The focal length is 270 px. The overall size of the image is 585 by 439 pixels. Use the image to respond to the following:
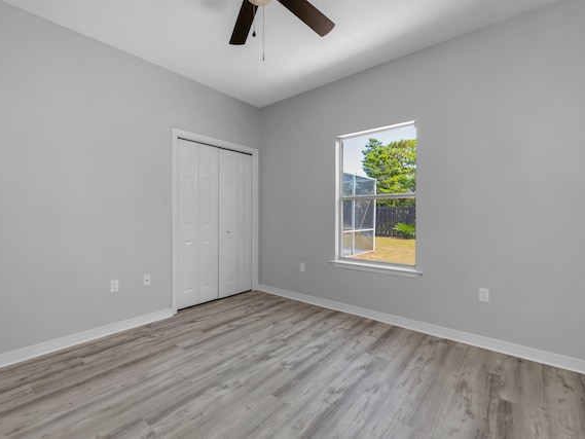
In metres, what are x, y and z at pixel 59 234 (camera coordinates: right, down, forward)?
(-2.04, 0.13, 2.31)

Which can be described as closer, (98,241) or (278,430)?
(278,430)

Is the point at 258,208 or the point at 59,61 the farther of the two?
the point at 258,208

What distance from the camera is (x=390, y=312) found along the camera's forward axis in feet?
9.79

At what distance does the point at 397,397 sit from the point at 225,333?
5.26 feet

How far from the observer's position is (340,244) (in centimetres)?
351

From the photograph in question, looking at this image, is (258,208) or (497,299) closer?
(497,299)

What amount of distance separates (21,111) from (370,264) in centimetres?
356

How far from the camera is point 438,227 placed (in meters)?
2.70

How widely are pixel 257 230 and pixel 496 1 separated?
3.48 metres

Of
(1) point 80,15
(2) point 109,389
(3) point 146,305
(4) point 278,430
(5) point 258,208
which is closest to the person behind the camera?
(4) point 278,430

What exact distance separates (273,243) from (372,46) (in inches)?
105

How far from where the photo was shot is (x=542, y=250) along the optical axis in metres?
2.25

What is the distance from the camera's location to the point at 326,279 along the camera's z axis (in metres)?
3.49

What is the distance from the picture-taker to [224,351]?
233 cm

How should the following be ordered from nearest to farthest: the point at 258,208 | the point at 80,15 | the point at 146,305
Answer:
1. the point at 80,15
2. the point at 146,305
3. the point at 258,208

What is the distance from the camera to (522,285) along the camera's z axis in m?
2.32

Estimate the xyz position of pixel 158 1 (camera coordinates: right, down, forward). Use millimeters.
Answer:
(-1041, -1691, 2083)

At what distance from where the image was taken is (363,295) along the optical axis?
10.4ft

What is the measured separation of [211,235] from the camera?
3.63 m

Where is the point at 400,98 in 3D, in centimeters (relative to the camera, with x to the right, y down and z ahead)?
(112, -127, 291)

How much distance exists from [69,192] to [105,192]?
29cm

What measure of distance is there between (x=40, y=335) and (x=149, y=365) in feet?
3.32
